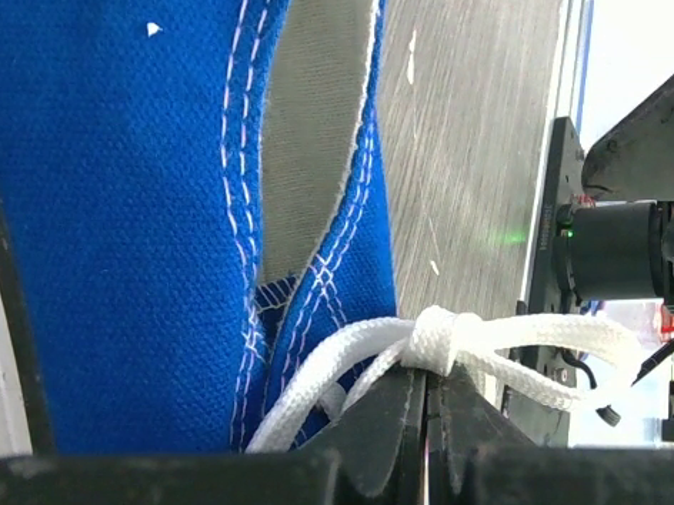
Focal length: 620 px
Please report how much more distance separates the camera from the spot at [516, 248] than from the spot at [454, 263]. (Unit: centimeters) Approx. 6.7 centimetres.
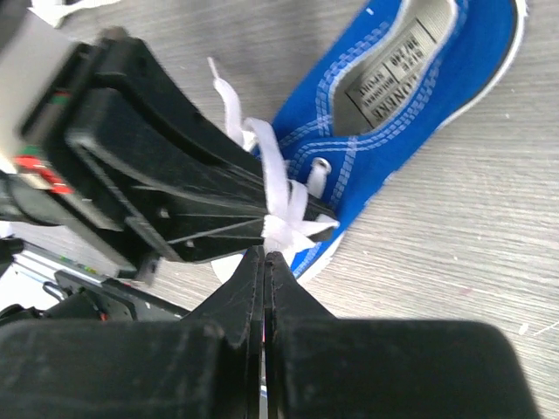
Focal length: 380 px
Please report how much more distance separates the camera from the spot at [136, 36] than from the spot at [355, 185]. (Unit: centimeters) Approx. 11.4 centimetres.
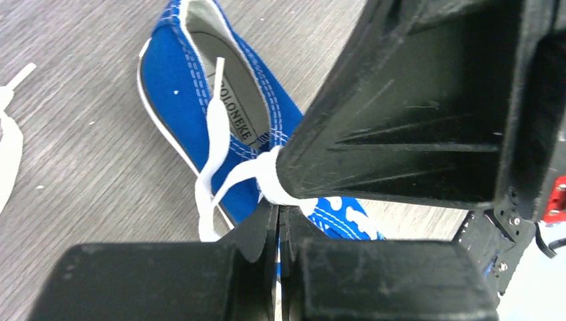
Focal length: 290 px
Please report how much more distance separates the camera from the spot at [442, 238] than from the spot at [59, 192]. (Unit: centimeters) Approx. 13.1 centimetres.
